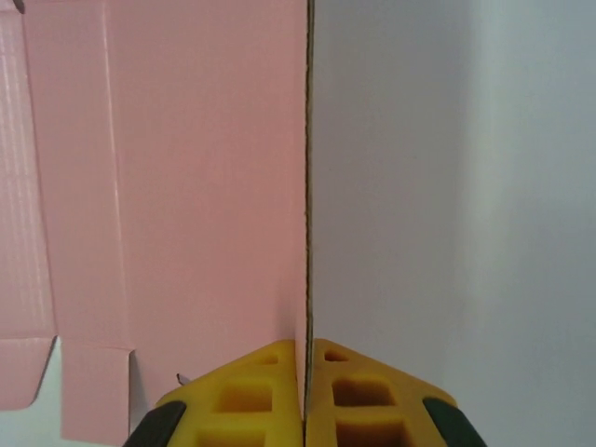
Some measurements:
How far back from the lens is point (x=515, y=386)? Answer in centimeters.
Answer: Approximately 18.8 centimeters.
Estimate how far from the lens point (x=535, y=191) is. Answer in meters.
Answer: Its depth is about 0.179 meters.
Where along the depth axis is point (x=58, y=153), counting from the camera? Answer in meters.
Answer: Depth: 0.142 meters.
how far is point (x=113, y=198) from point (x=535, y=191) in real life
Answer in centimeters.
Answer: 19.4 centimeters or so.
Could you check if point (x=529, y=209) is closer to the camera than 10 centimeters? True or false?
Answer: false
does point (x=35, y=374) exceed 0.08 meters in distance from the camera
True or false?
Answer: true
